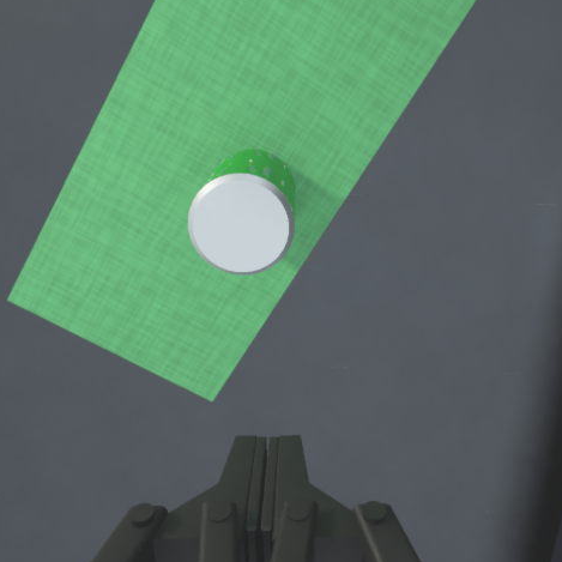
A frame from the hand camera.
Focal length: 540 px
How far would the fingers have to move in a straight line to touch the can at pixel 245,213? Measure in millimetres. 247
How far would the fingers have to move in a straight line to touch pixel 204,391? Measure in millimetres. 427
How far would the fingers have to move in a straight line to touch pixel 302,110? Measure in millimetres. 359
